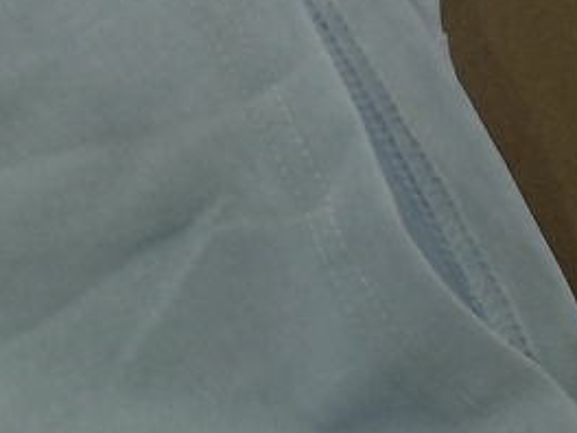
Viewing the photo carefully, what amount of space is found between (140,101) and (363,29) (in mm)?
47

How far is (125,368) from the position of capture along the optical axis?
20.2cm

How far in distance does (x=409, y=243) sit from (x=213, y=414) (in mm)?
52

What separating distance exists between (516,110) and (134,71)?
0.256 ft

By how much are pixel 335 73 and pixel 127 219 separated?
5.1 centimetres

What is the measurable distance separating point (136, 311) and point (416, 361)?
57 millimetres

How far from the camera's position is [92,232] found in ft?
0.677

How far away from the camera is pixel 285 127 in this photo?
20.7 centimetres

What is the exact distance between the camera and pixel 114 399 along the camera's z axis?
0.201 metres

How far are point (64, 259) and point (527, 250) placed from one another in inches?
3.66

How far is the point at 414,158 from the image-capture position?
0.670ft

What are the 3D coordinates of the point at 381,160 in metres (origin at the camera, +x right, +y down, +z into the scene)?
(0.018, -0.011, 0.204)

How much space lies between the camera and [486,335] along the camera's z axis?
199 mm

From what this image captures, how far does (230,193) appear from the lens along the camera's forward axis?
0.206 meters

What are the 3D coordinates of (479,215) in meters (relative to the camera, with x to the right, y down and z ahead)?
(0.038, 0.000, 0.202)

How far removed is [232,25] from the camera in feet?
0.692

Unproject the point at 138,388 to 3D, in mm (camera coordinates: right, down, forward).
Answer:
(-30, 35, 201)

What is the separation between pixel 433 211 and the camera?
20.3cm
